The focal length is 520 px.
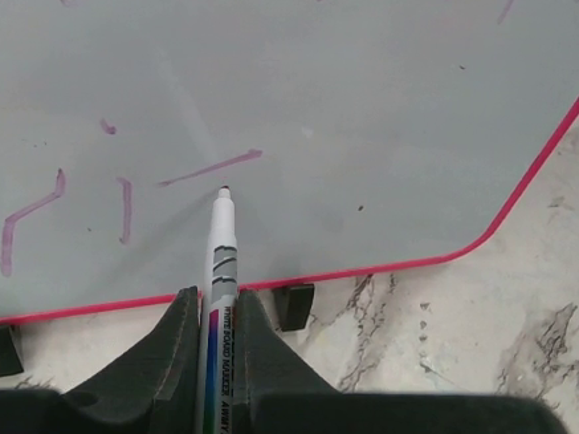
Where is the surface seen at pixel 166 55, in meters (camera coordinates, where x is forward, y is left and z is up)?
(0.150, 0.036, 0.047)

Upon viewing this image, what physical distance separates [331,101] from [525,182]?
4.82 inches

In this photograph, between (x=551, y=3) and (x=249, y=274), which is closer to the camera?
(x=551, y=3)

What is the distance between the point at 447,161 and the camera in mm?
225

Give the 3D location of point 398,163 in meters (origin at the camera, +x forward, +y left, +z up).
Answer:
(0.217, -0.044, 0.021)

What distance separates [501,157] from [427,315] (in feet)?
0.36

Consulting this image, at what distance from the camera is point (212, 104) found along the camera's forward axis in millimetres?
167

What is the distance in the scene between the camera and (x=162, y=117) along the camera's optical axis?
16.6 centimetres

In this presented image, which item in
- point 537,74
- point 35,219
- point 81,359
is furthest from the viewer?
point 81,359

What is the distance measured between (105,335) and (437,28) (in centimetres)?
20.1

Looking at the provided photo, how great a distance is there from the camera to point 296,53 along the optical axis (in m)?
0.16

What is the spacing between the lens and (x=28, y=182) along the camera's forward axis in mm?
169

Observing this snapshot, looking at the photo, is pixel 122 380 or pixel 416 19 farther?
pixel 416 19

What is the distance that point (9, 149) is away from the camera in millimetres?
157

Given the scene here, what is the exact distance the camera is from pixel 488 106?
8.15 inches

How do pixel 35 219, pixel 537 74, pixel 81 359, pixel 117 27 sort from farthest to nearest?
1. pixel 81 359
2. pixel 537 74
3. pixel 35 219
4. pixel 117 27

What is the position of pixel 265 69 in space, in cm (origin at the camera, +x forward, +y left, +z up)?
(16.4, 0.8, 4.6)

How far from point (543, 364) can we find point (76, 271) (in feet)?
0.88

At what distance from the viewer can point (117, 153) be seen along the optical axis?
171 mm

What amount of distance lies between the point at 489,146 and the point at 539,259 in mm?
144

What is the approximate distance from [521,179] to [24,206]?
8.48 inches

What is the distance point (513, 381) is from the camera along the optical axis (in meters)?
0.30

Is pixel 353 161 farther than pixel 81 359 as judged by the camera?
No
